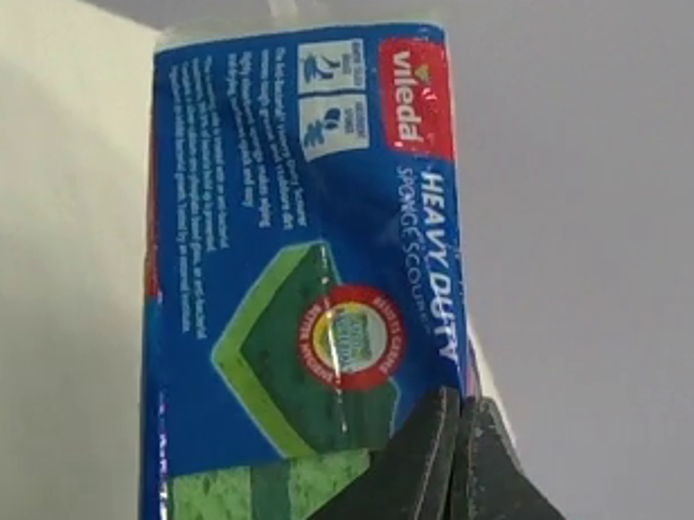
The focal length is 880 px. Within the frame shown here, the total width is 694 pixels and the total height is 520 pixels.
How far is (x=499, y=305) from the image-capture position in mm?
671

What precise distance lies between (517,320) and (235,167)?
0.54 m

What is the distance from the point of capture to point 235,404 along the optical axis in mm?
158

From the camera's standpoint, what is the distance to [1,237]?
272 mm

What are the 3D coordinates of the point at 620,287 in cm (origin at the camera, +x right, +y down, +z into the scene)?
(21.0, 2.1, 65.2)

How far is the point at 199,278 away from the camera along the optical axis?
168 millimetres

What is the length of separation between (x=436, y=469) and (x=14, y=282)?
7.60 inches

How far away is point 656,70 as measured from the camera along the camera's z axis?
515 millimetres

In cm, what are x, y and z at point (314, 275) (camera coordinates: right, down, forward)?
(-0.5, 0.3, 16.3)

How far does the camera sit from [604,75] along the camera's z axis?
1.707 feet

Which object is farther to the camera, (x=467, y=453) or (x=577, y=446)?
(x=577, y=446)

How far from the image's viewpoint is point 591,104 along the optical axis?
0.54 m

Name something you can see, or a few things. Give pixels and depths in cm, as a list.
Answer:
- glossy blue-and-green pack (303,327): 16.0 cm

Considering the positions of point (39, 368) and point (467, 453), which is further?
point (39, 368)

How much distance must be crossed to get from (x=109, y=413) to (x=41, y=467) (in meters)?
0.03

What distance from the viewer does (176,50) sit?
184 millimetres

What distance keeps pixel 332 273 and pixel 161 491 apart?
4.7 cm

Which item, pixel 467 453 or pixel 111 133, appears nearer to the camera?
pixel 467 453
